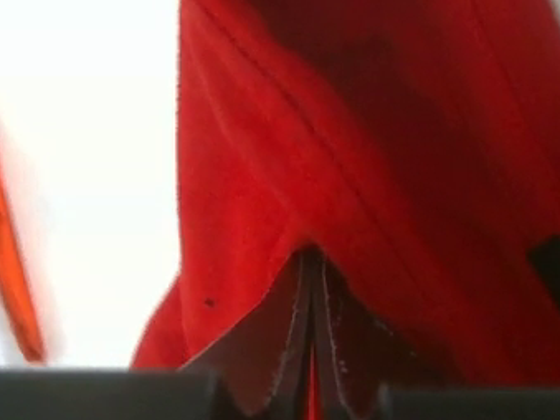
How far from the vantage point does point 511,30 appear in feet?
0.460

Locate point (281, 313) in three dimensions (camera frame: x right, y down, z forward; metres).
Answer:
(0.001, 0.016, 0.101)

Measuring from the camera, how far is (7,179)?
0.595 m

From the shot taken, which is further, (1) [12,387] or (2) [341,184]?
(2) [341,184]

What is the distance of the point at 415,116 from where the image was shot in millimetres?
153

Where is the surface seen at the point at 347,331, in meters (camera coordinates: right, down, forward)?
(0.010, 0.018, 0.093)

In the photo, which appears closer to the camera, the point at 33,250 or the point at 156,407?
the point at 156,407

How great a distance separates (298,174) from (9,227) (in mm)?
512

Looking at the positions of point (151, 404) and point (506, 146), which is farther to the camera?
point (506, 146)

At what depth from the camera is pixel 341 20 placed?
0.535ft

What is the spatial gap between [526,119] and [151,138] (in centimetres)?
22.9

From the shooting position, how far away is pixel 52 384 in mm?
33

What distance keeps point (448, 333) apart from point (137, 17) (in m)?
0.250

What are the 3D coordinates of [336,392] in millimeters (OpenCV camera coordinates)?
(6, 20, 70)

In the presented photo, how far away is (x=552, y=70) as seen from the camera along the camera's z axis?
136 mm

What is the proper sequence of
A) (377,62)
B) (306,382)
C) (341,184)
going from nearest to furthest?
(306,382), (341,184), (377,62)

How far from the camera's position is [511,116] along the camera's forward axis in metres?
0.141

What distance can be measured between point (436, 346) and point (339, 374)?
5.0cm

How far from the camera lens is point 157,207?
344mm

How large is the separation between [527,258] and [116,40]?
272 millimetres

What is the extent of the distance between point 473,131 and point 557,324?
4.7 cm

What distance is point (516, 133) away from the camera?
0.141m

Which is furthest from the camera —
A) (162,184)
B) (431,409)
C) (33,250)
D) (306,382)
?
(33,250)
